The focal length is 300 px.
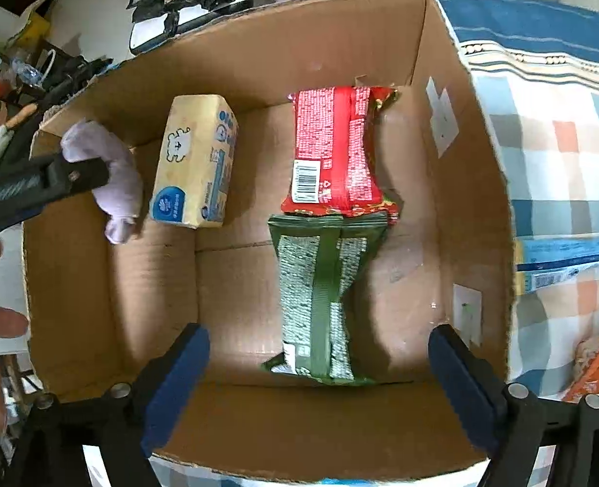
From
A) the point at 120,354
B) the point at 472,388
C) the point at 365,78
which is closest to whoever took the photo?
the point at 472,388

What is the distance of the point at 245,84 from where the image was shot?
0.645 feet

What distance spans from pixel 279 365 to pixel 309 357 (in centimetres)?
2.7

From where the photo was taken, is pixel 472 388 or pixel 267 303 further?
pixel 267 303

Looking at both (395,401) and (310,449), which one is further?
(395,401)

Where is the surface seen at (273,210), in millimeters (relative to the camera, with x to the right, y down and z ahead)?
(-20, -25, 229)

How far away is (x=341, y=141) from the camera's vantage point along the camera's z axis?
0.183 metres

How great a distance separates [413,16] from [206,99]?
5.57 inches

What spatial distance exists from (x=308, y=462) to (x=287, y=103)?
24.5 cm

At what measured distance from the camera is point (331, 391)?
0.668ft

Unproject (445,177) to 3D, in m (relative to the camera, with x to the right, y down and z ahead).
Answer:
(0.088, -0.041, 0.166)

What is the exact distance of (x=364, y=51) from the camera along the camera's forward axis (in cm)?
16.6

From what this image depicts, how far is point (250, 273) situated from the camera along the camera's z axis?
0.232m

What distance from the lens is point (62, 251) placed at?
21.4cm

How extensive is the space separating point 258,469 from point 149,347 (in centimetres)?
17.9

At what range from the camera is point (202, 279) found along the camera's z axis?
242 millimetres

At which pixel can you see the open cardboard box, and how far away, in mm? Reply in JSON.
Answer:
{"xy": [462, 187], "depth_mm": 140}

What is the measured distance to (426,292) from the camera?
0.198 metres
